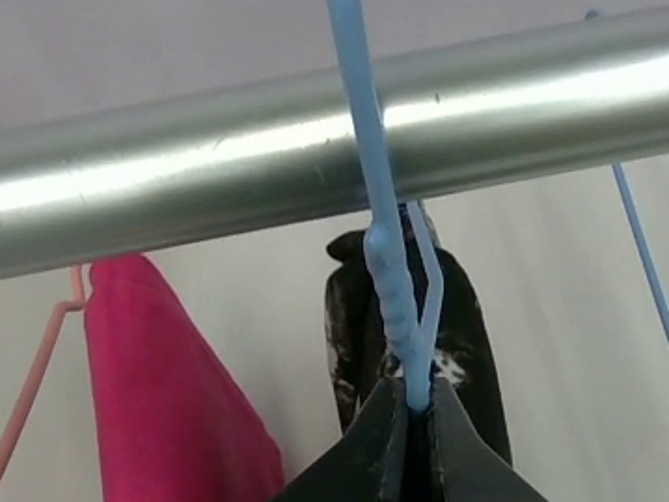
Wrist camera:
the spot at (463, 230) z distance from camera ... 25 inches
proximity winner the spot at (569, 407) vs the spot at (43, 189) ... the spot at (43, 189)
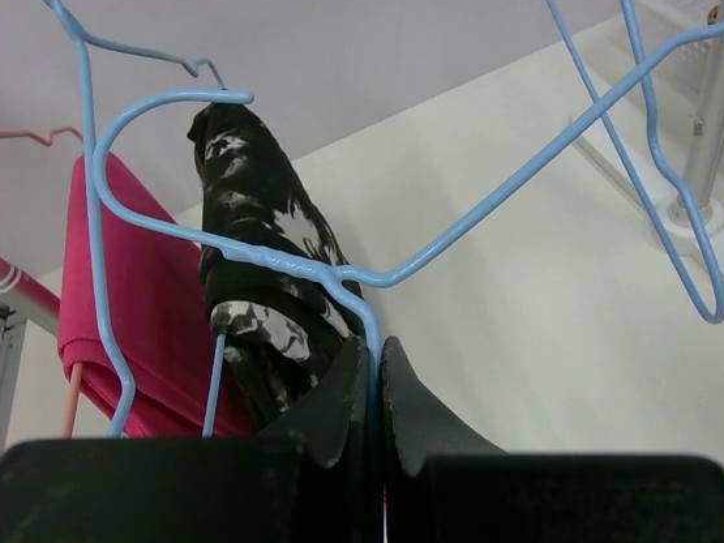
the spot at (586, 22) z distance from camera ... 27 inches
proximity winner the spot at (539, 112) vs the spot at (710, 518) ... the spot at (710, 518)
